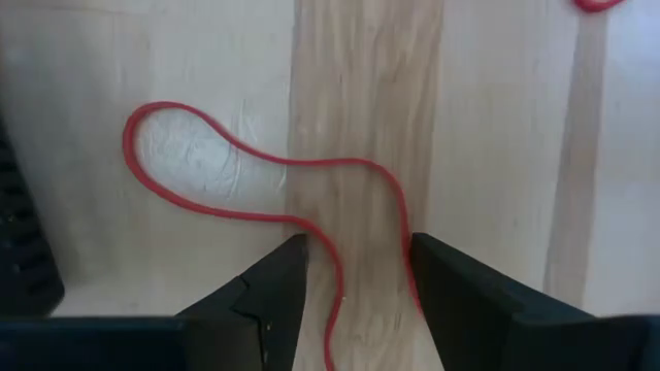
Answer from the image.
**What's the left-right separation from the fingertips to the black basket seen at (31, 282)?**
left by 98 millimetres

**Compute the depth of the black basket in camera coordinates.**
96 millimetres

